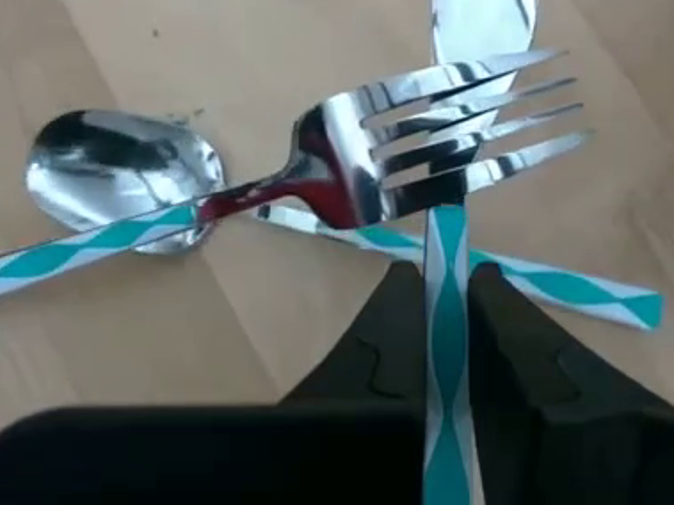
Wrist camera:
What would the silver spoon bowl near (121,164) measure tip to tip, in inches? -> It comes to about 2.0 in.
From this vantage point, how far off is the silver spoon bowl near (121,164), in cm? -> Around 16.2 cm.
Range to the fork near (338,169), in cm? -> Around 9.1 cm.
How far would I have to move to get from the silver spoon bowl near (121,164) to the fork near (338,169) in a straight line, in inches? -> Close to 3.9 in.
